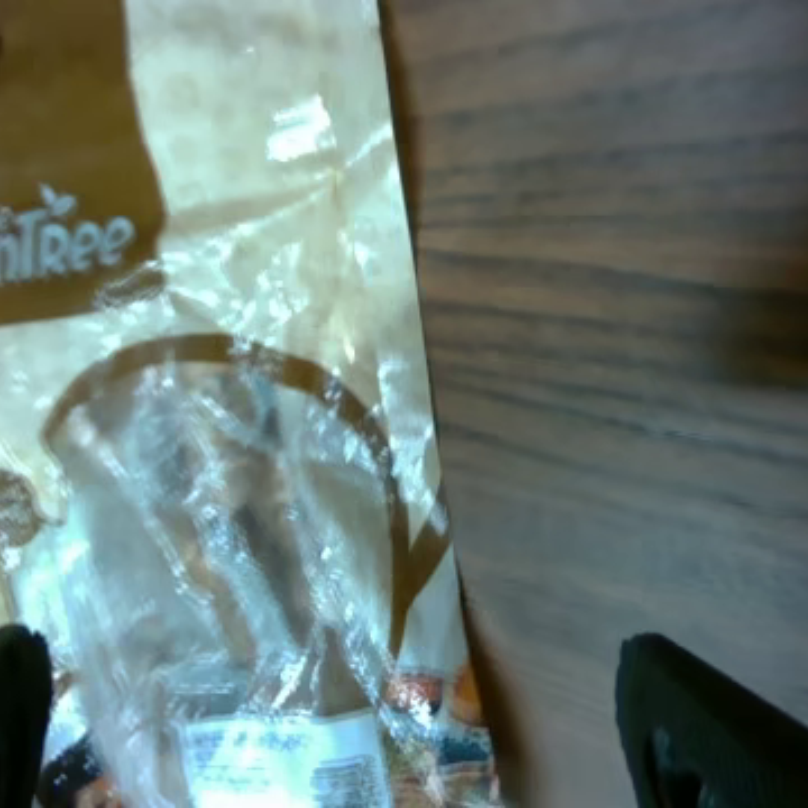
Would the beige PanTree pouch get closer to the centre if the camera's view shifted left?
Yes.
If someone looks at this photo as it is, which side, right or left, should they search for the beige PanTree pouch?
Left.
